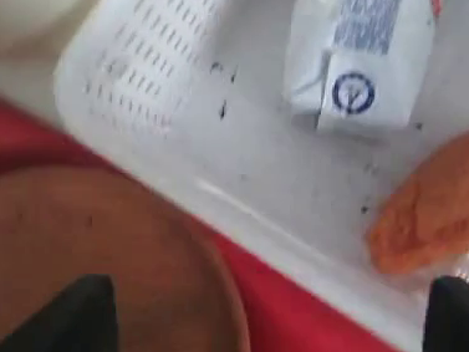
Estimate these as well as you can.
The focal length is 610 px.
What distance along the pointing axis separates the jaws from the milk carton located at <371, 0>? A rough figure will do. approximately 0.10 m
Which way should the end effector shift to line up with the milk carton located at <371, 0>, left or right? right
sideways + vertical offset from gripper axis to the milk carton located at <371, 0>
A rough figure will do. 0.03 m to the right / 0.05 m up
